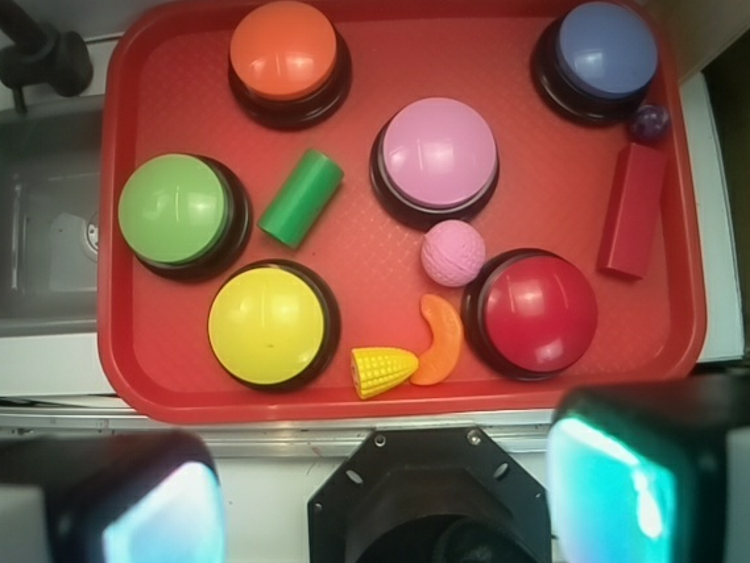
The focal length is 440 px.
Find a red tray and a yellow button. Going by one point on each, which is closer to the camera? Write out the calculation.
Red tray: pixel (132, 361), depth ~ 28.7 cm
Yellow button: pixel (268, 326), depth ~ 25.7 cm
Comparison: 25.7 < 28.7
Closer: yellow button
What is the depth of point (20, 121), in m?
0.305
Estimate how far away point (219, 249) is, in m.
0.275
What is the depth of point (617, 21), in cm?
28.2
